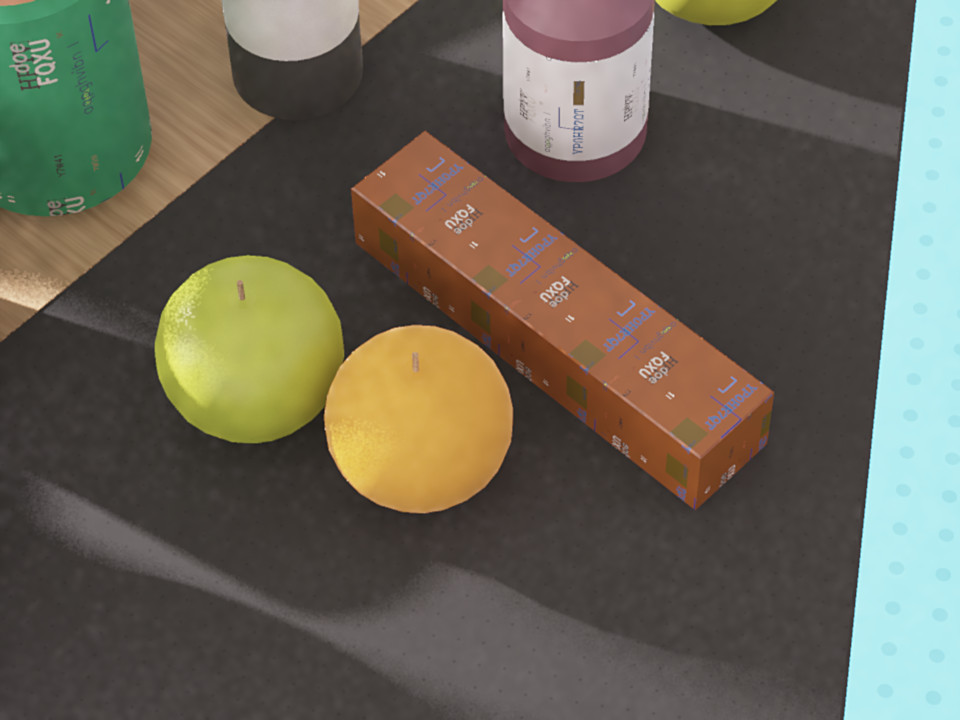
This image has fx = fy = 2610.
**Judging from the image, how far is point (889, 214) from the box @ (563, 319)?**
~0.172 metres.

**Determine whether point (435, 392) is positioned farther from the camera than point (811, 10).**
No.

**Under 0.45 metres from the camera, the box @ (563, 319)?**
No.

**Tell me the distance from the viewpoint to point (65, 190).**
~1.126 metres.

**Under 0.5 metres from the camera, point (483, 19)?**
No.

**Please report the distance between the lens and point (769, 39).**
~1.201 metres.

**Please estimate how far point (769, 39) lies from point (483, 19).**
~0.133 metres.

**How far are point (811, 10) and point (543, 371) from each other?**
~0.249 metres.

